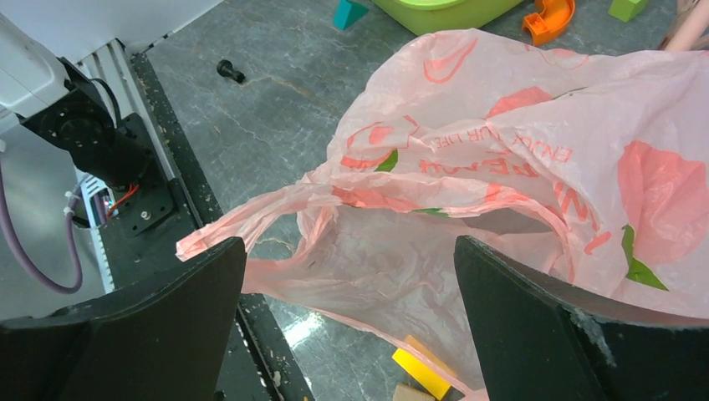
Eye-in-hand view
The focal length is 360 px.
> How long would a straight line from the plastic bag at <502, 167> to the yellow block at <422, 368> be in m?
0.177
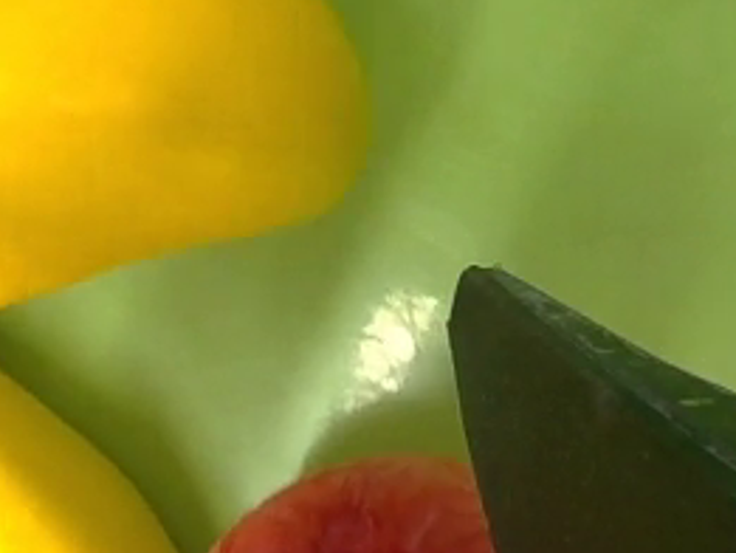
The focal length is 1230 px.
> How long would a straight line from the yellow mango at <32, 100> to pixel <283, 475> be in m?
0.086
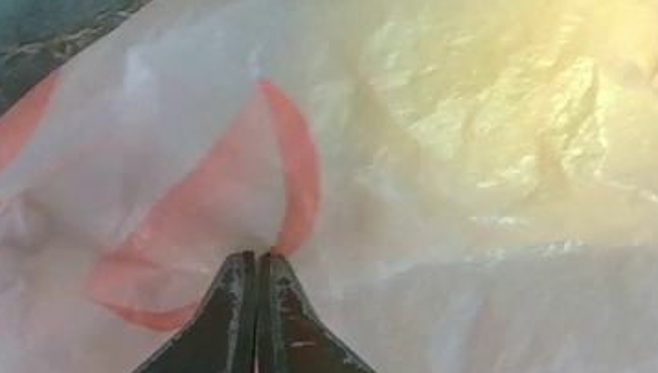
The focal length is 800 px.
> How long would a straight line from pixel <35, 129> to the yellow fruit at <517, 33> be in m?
0.083
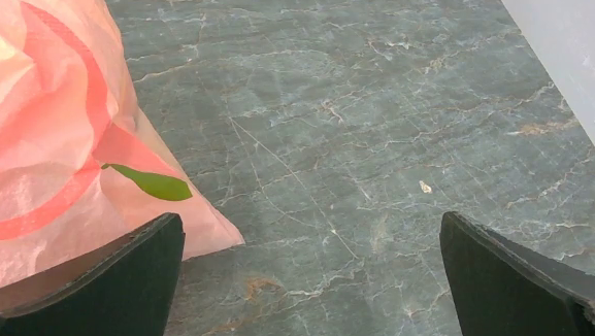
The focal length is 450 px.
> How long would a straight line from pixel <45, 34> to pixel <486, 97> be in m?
0.313
